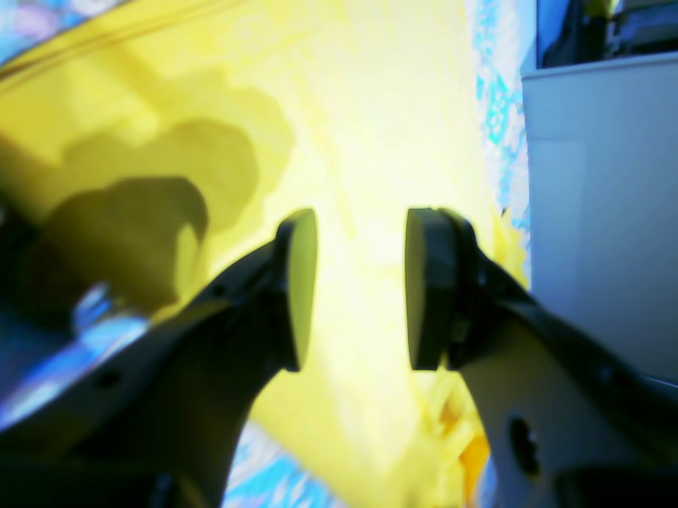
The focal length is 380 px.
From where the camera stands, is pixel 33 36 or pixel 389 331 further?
pixel 389 331

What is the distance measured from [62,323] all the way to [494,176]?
536 millimetres

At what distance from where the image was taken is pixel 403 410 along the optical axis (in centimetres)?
33.9

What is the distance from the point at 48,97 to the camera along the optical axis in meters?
0.123

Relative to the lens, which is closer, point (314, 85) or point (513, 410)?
point (513, 410)

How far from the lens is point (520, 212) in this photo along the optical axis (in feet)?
2.280

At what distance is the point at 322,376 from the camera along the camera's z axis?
0.778 feet

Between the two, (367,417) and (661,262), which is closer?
(367,417)

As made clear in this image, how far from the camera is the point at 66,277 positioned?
12.9 cm

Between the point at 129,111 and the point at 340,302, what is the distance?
0.152m

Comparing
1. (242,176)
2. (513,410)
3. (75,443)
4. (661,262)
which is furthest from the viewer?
(661,262)

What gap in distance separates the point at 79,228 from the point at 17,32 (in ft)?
0.187

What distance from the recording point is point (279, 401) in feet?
0.686

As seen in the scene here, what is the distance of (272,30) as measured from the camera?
18.9 centimetres

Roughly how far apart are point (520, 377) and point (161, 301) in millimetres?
131

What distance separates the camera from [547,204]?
0.735 metres

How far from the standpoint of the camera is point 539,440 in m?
0.066

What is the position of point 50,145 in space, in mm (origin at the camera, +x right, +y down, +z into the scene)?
(-86, -33, 123)

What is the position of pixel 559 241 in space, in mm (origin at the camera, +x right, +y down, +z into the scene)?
(468, -26, 771)

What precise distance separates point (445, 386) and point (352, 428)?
186 millimetres

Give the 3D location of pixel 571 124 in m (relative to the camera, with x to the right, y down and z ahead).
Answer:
(0.394, -0.220, 0.615)

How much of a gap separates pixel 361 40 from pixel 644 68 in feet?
1.698

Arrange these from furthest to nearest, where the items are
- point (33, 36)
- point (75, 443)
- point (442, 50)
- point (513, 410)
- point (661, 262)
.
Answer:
point (661, 262) > point (442, 50) > point (33, 36) > point (513, 410) > point (75, 443)
